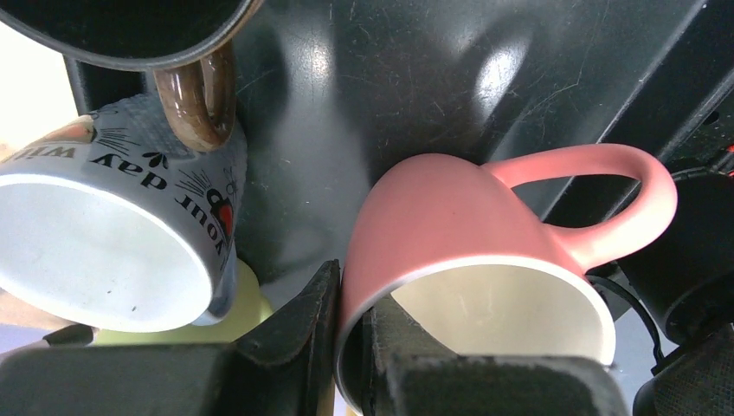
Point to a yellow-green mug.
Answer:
[221, 322]

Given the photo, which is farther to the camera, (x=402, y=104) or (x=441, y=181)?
(x=402, y=104)

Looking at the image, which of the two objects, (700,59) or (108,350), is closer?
(108,350)

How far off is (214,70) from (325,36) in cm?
6.5

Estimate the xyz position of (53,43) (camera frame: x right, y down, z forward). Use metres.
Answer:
(-0.060, -0.031, 0.069)

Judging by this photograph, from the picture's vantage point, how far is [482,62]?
155 mm

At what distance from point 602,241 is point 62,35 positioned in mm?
135

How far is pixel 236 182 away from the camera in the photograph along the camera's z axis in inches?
5.52

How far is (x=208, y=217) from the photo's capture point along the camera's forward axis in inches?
4.47

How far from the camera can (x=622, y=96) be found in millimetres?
163

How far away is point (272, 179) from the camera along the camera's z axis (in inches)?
7.73

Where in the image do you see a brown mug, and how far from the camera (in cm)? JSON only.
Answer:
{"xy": [130, 26], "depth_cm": 7.4}

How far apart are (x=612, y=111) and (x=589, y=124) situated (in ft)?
0.034

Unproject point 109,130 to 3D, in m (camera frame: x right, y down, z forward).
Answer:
(-0.076, -0.023, 0.107)

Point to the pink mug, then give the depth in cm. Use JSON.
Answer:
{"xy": [450, 208], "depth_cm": 11.4}

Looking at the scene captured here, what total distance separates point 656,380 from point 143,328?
188mm

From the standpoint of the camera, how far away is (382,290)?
0.095 metres

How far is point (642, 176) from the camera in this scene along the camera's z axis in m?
0.108

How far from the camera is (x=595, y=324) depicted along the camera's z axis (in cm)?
10.5

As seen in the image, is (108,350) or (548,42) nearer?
(108,350)
